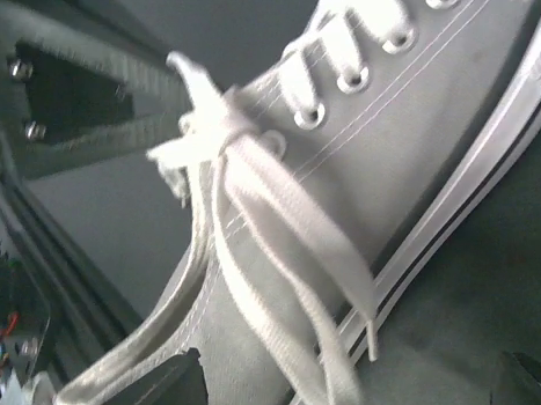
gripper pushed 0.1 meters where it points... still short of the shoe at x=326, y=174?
No

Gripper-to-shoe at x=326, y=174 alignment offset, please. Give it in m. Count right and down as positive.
(-0.007, -0.024)

